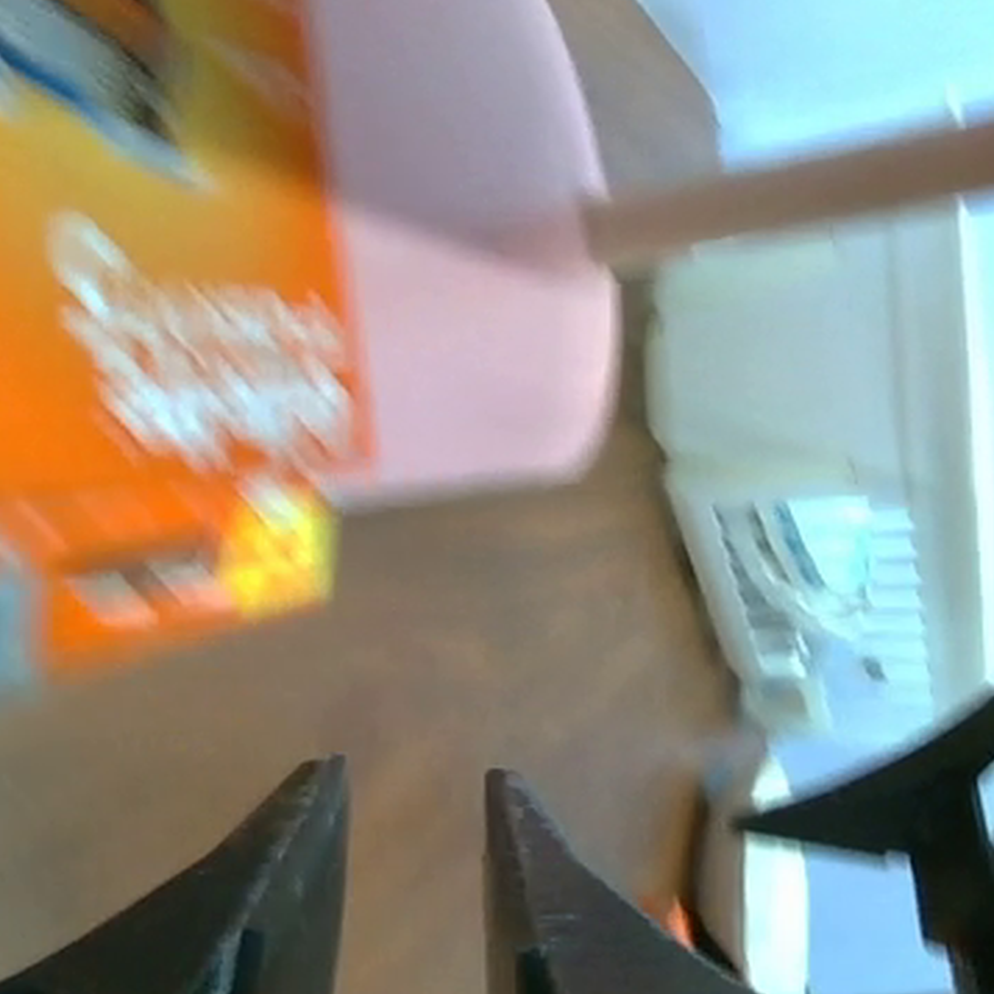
> How far is the orange pack located at 37,157 from my fingertips?
0.096 m
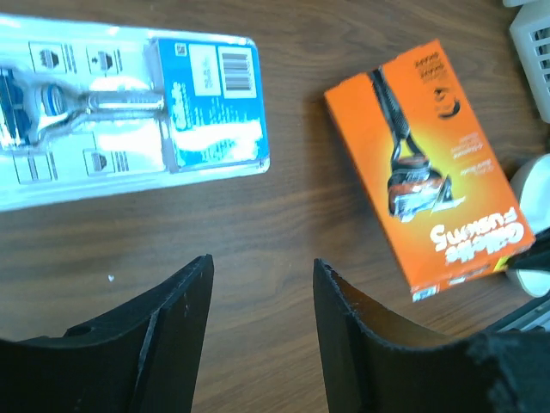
> How far is the white-and-blue blister razor pack located at 113,109 from my fingertips?
0.135 m
